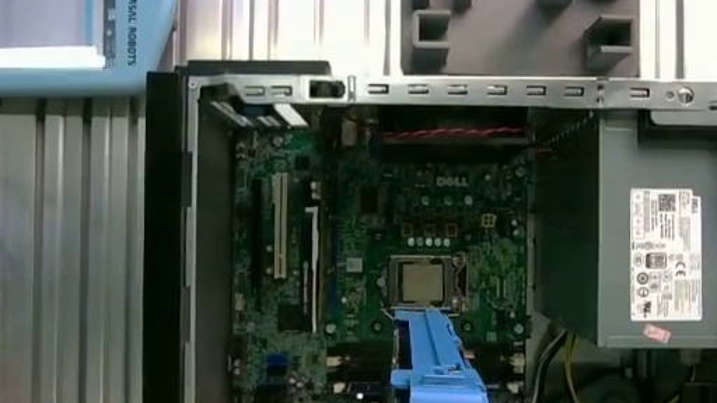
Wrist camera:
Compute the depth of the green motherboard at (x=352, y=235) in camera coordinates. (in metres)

Approx. 0.461 metres

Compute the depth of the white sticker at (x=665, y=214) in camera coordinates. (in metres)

Approx. 0.324 metres

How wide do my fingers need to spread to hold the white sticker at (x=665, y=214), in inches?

Approx. 1.6 inches

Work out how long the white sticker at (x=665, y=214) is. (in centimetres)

Approx. 7.6 centimetres

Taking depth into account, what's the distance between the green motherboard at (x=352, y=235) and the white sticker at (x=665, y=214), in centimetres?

Approx. 24.0 centimetres

